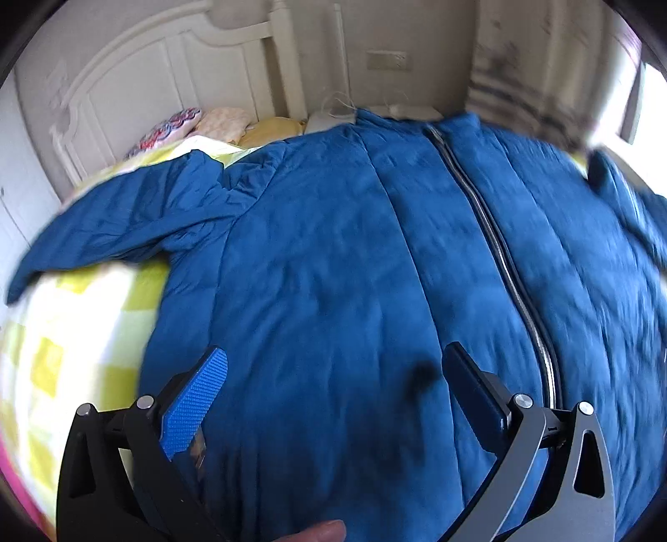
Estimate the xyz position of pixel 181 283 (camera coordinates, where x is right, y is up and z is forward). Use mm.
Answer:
(-114, -5, 168)

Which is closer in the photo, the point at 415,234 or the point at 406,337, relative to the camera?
the point at 406,337

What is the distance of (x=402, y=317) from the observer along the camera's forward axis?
0.136 metres

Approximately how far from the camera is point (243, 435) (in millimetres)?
105

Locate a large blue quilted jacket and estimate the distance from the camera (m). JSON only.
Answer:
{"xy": [333, 257], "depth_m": 0.170}

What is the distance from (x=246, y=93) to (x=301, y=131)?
1.076 feet

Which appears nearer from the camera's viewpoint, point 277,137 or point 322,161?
point 322,161

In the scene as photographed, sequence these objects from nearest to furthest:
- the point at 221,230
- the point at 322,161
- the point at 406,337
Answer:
the point at 406,337, the point at 221,230, the point at 322,161

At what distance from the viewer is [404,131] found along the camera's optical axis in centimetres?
28.6

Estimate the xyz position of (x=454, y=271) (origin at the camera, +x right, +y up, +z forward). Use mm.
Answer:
(76, 3, 153)

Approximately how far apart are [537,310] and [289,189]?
225 millimetres

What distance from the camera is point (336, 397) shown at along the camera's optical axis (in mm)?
111

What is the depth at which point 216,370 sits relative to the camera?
0.323 feet

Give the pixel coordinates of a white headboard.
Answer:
(175, 70)

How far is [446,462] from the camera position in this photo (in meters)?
0.085

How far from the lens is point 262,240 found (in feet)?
0.618

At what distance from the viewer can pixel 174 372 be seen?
129mm

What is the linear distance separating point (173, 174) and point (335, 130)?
0.686 ft

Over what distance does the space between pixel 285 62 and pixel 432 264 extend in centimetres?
98.6
